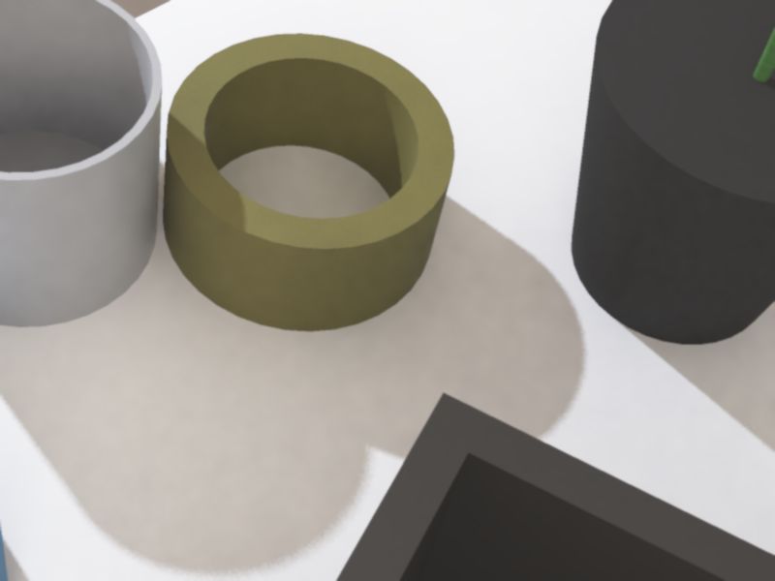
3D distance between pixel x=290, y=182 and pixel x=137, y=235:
8.0 centimetres
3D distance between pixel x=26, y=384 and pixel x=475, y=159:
20.0 centimetres
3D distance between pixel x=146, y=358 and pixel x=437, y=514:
18.0 centimetres
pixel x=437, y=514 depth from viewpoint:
36.8 centimetres
